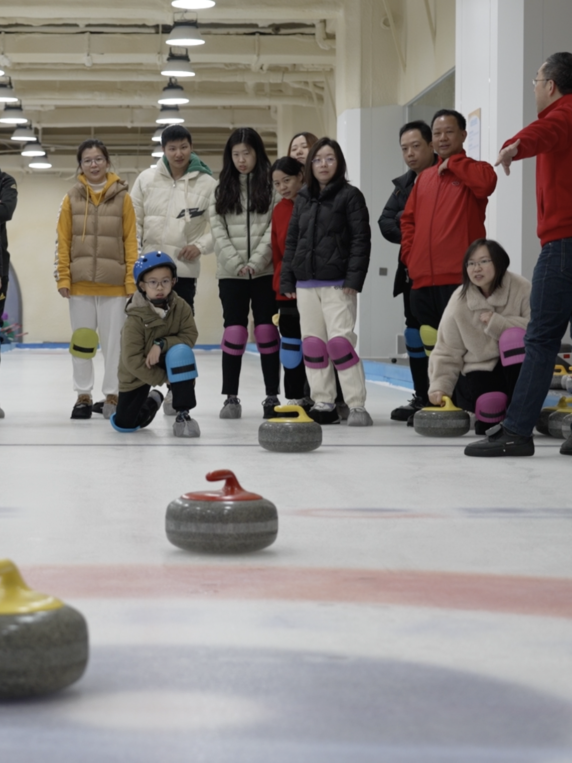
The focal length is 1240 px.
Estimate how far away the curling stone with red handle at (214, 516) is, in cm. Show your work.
Opposite edges: (165, 513), (277, 512)
Actual size ≈ 24.3 cm
Size in pixels = √((277 − 165)² + (513 − 512)²) = 112 px
Depth = focal length × actual size ÷ size in pixels = 1240 × 24.3 ÷ 112 = 269.0 cm
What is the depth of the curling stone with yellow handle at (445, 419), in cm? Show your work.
Opposite edges: (412, 421), (470, 420)
Actual size ≈ 26.5 cm
Size in pixels = √((470 − 412)² + (421 − 420)²) = 58 px
Depth = focal length × actual size ÷ size in pixels = 1240 × 26.5 ÷ 58 = 566.6 cm
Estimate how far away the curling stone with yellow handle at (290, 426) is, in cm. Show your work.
Opposite edges: (258, 428), (321, 428)
Actual size ≈ 25.0 cm
Size in pixels = 321 − 258 = 63 px
Depth = focal length × actual size ÷ size in pixels = 1240 × 25.0 ÷ 63 = 492.1 cm
